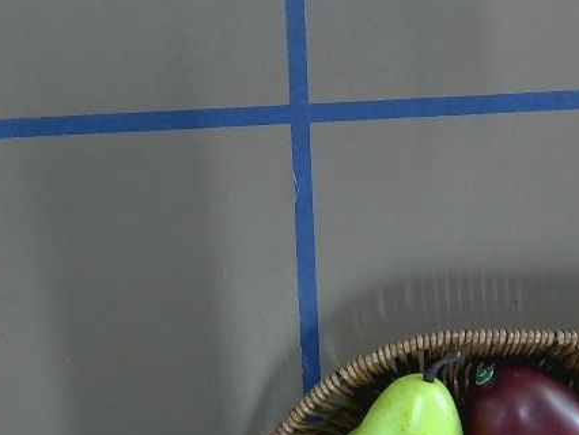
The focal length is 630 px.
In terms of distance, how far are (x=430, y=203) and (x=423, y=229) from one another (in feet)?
0.047

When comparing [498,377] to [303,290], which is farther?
[303,290]

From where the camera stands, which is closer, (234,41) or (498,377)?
(498,377)

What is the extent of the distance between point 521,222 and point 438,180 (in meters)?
0.050

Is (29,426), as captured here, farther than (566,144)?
Yes

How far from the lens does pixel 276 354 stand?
0.344 m

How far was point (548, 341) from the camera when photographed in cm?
29.5

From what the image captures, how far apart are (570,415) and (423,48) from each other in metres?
0.192

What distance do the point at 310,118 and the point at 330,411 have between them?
15.0 centimetres

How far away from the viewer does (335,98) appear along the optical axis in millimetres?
331

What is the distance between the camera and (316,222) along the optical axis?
1.107 feet

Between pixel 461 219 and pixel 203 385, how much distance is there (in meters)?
0.166

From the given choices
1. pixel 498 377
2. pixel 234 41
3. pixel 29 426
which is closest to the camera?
pixel 498 377

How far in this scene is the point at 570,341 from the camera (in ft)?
0.964

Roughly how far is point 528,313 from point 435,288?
0.170 ft

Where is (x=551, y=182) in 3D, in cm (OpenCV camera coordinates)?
(14.1, -1.9, 33.1)

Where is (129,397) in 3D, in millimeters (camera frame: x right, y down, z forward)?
(-86, 98, 349)

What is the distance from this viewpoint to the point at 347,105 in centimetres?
33.1

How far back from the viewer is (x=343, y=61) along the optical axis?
32.8 centimetres

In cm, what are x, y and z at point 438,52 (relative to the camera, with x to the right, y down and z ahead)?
(7.9, -8.8, 32.6)

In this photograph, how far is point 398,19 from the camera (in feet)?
1.068

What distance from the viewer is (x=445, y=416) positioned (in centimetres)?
27.8

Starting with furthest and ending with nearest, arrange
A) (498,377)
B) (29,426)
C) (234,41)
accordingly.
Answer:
(29,426) > (234,41) > (498,377)
